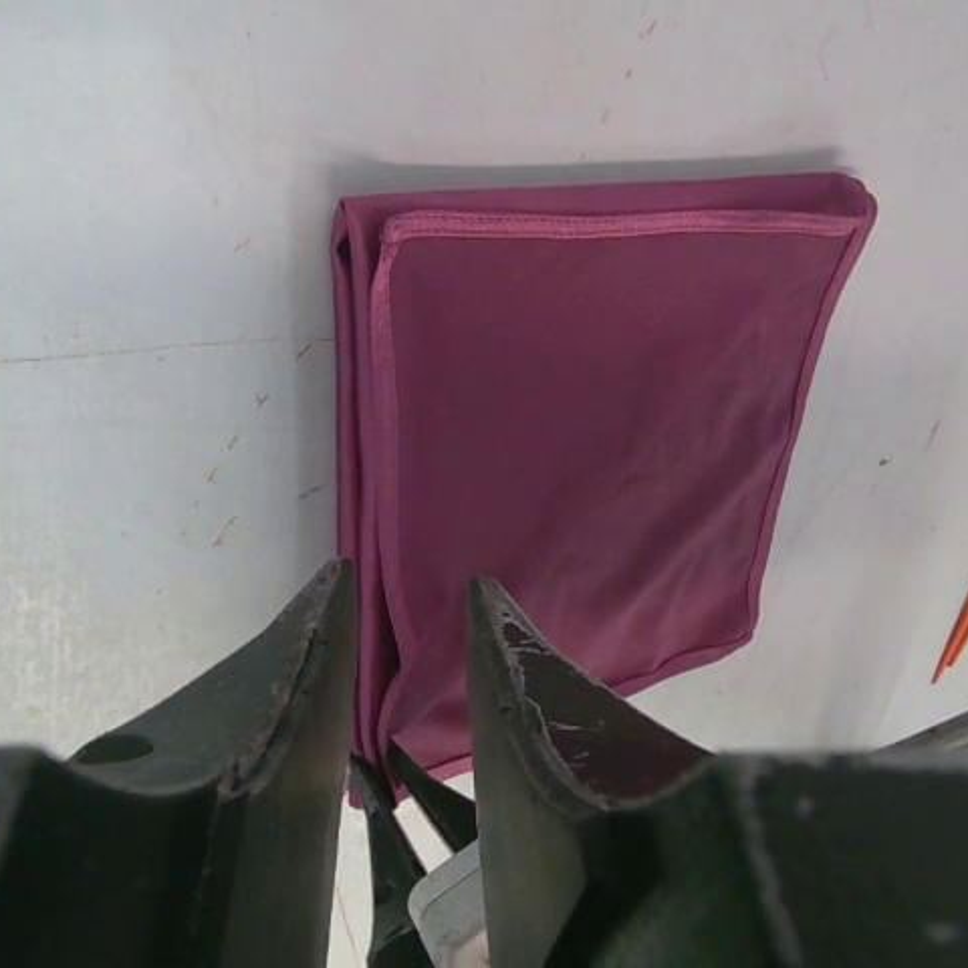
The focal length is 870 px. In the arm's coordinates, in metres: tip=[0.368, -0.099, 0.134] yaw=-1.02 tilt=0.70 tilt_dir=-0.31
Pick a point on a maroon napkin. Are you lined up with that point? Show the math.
Maroon napkin: pixel (579, 327)
Where the gripper would land, going straight down: (173, 389)
Error right in the picture ≈ 0.144 m
Error up in the picture ≈ -0.002 m
Picture right, in the arm's axes = (cos(yaw), sin(yaw)) = (cos(-1.02), sin(-1.02)) = (0.523, -0.852)
Picture up, in the arm's axes = (-sin(yaw), cos(yaw)) = (0.852, 0.523)
Move = error right * picture right + error up * picture up = 0.144 * (0.523, -0.852) + (-0.002) * (0.852, 0.523) = (0.074, -0.124) m
Target = tip + move = (0.368, -0.099) + (0.074, -0.124) = (0.442, -0.223) m
Length of the move = sqrt(0.074^2 + (-0.124)^2) = 0.144 m
Lined up (within 0.02 m)? 0.144 >= 0.02, so no
